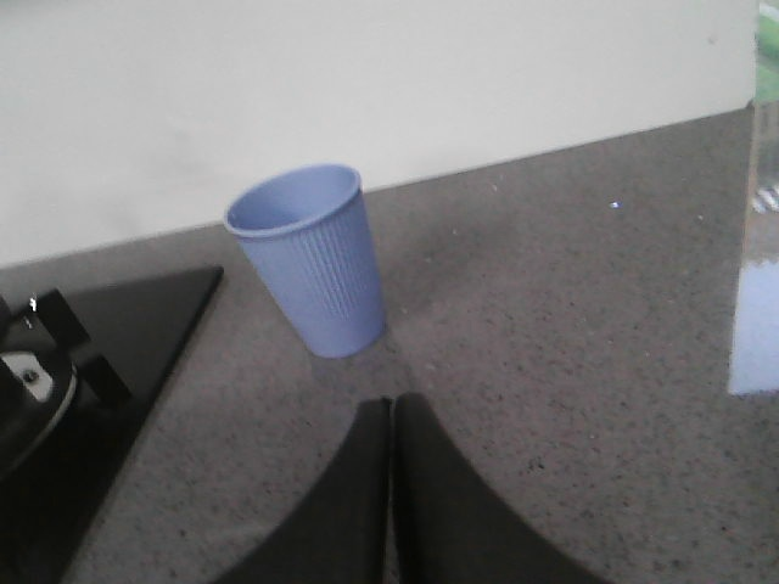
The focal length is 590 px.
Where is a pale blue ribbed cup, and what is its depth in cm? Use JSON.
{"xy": [301, 228], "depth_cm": 31.0}
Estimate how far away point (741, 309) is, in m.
0.331
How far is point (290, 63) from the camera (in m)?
0.518
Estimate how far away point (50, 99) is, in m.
0.544
